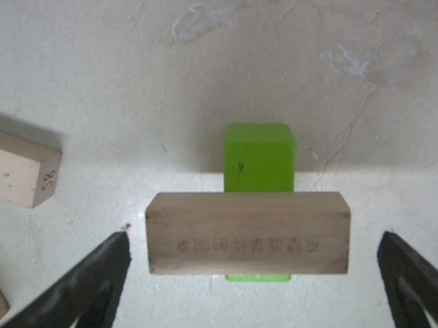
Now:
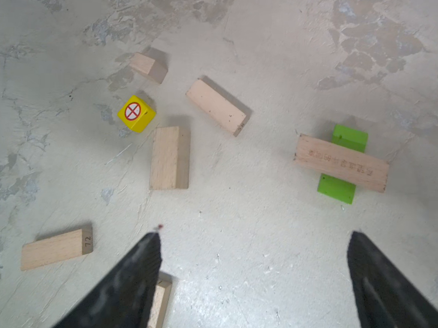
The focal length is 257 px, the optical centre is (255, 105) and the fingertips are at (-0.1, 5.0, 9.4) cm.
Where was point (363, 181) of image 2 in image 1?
[305, 266]
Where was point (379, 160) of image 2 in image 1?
[328, 214]
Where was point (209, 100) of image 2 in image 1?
out of view
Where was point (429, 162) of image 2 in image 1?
[405, 127]
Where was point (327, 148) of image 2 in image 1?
[215, 224]
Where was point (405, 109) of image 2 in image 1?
[354, 37]
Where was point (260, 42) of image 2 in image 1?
out of view
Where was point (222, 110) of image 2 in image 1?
out of view
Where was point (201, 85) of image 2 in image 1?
out of view
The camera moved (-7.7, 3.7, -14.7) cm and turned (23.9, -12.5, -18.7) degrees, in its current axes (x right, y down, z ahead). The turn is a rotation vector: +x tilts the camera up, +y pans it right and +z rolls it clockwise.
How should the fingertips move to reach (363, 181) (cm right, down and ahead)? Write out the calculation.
In image 1: (305, 266)
Lens distortion: small
Corrected for the turn = (305, 266) rotated by (-23.9, 12.5, 18.7) degrees = (296, 533)
Shift in y = 533 - 181 = 352 px
Pixels from centre = 533 - 105 = 428 px
Depth = (focal length * move down - pixels from centre * move ahead) / shift = (257 * 3.7 - 428 * (-14.7)) / 352 = (950.9 - (-6291.6)) / 352 = 7242.5 / 352 = 20.6 cm
Right of the camera: about 8.7 cm
Down from the camera: about 5.7 cm
Offset = (right, down, depth) - fingertips = (8.7, 5.7, 20.6) - (-0.1, 5.0, 9.4) = (8.8, 0.7, 11.2) cm
Would the fingertips close on that exact spot? no
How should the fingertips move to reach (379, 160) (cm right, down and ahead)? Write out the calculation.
In image 1: (328, 214)
Lens distortion: small
Corrected for the turn = (328, 214) rotated by (-23.9, 12.5, 18.7) degrees = (353, 443)
Shift in y = 443 - 160 = 283 px
Pixels from centre = 443 - 105 = 338 px
Depth = (focal length * move down - pixels from centre * move ahead) / shift = (257 * 3.7 - 338 * (-14.7)) / 283 = (950.9 - (-4968.6)) / 283 = 5919.5 / 283 = 20.9 cm
Right of the camera: about 10.1 cm
Down from the camera: about 4.2 cm
Offset = (right, down, depth) - fingertips = (10.1, 4.2, 20.9) - (-0.1, 5.0, 9.4) = (10.2, -0.8, 11.5) cm
Would the fingertips close on that exact spot? no
